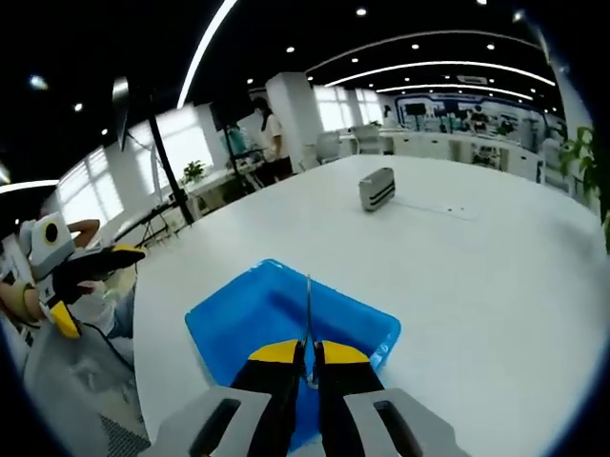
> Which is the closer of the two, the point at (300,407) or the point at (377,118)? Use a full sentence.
Between the point at (300,407) and the point at (377,118), the lens is nearest to the point at (300,407).
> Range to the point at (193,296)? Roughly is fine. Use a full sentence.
The point at (193,296) appears at a camera distance of 28cm.
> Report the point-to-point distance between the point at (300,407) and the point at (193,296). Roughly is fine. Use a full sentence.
The distance from the point at (300,407) to the point at (193,296) is 24cm.
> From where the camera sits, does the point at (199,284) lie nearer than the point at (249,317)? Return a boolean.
false
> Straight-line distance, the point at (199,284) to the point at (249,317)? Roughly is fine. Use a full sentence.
As the crow flies, the point at (199,284) to the point at (249,317) is 15cm.
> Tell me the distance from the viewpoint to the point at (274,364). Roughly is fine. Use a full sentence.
The estimated depth of the point at (274,364) from the camera is 7cm.
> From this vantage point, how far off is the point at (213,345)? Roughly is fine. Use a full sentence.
Along the camera's viewing axis, the point at (213,345) is 18cm out.
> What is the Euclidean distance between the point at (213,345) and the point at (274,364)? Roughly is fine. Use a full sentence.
From the point at (213,345) to the point at (274,364) it is 15cm.
